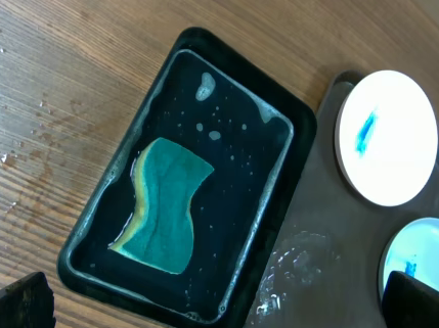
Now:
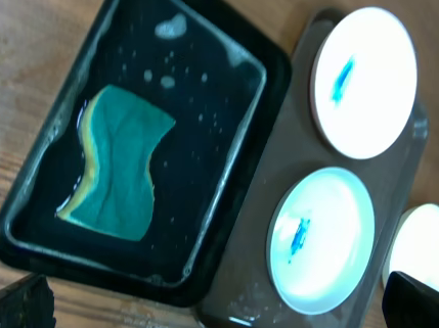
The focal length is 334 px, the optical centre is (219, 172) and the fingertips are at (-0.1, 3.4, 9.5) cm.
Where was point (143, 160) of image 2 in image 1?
[186, 201]
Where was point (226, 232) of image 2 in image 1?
[259, 272]
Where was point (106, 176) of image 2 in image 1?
[154, 214]
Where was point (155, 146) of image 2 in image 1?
[196, 189]
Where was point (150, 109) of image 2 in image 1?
[193, 158]
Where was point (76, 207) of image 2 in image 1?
[127, 241]
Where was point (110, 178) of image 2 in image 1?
[157, 216]
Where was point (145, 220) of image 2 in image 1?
[186, 255]
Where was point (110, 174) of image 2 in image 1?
[157, 212]
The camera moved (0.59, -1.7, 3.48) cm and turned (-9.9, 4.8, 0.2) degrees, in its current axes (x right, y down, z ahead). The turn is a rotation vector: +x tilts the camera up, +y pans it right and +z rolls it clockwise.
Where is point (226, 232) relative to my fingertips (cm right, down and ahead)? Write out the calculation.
Same point in image 1: (259, 272)
Lens distortion: small
Corrected for the turn = (259, 272) rotated by (9.9, -4.8, -0.2) degrees = (230, 211)
Shift in y = 211 - 232 = -21 px
Pixels from centre = 211 - 172 = 39 px
Depth = (focal length * move down - pixels from centre * move ahead) / shift = (334 * (-1.7) - 39 * 3.48) / (-21) = (-567.8 - 135.72) / (-21) = -703.52 / (-21) = 33.5 cm
Right of the camera = (x - centre x) * depth / focal length = (226 - 219) * 33.5 / 334 = 0.7 cm
Down from the camera = (y - centre y) * depth / focal length = (232 - 172) * 33.5 / 334 = 6.0 cm
Offset = (right, down, depth) - fingertips = (0.7, 6.0, 33.5) - (-0.1, 3.4, 9.5) = (0.8, 2.6, 24.0) cm
Between the fingers? no
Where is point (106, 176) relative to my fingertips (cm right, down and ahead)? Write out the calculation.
Same point in image 1: (154, 214)
Lens distortion: small
Corrected for the turn = (154, 214) rotated by (9.9, -4.8, -0.2) degrees = (125, 157)
Shift in x = 125 - 106 = 19 px
Pixels from centre = 125 - 219 = -94 px
Depth = (focal length * move right - pixels from centre * move ahead) / shift = (334 * 0.59 - (-94) * 3.48) / 19 = (197.06 - (-327.12)) / 19 = 524.18 / 19 = 27.6 cm
Right of the camera = (x - centre x) * depth / focal length = (106 - 219) * 27.6 / 334 = -9.3 cm
Down from the camera = (y - centre y) * depth / focal length = (176 - 172) * 27.6 / 334 = 0.3 cm
Offset = (right, down, depth) - fingertips = (-9.3, 0.3, 27.6) - (-0.1, 3.4, 9.5) = (-9.2, -3.1, 18.1) cm
Between the fingers? no
